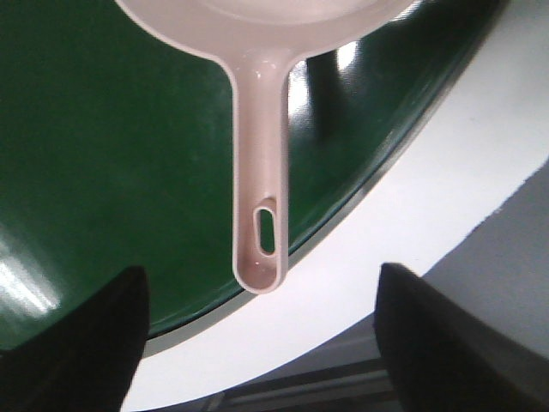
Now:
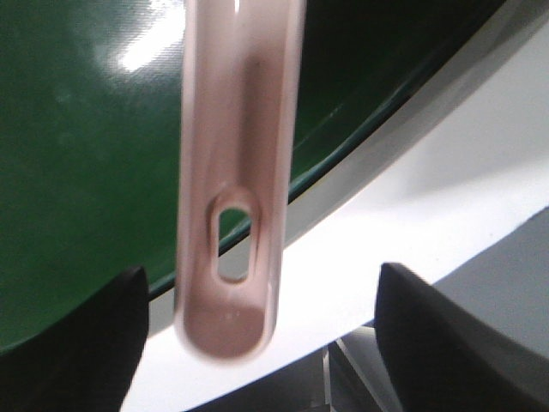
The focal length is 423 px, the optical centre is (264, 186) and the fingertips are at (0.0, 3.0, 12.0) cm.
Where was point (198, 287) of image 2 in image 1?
[248, 253]
